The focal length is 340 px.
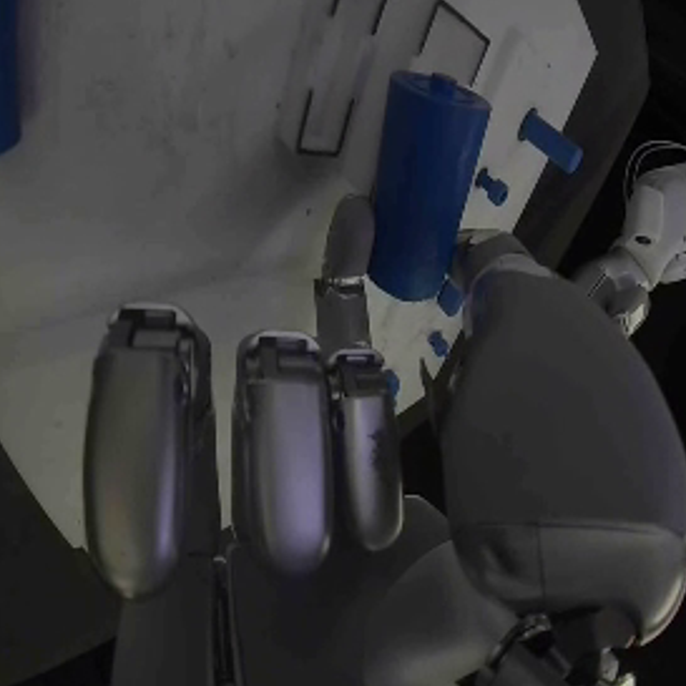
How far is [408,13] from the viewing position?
0.303ft

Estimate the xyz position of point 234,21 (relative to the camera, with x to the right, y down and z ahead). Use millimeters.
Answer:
(-36, -76, 82)

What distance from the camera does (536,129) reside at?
179 mm

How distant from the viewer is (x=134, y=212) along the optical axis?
0.327 feet

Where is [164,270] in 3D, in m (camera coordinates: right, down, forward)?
(-0.068, -0.021, 0.118)

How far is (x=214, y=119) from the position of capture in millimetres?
98

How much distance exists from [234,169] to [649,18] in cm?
139.2

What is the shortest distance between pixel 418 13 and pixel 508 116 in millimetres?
114

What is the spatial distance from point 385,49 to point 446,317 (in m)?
0.228

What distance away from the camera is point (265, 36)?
90 millimetres

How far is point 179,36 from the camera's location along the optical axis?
0.250 ft

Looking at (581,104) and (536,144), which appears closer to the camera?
(536,144)

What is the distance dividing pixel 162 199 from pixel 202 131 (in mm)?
23

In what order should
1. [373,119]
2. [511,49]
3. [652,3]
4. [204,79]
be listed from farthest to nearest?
[652,3], [511,49], [373,119], [204,79]

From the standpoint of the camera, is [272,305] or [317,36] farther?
[272,305]

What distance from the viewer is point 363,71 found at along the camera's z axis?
0.102 m

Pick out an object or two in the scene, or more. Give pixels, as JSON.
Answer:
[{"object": "blue cylinder", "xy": [425, 179]}]

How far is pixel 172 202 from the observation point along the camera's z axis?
0.349 ft
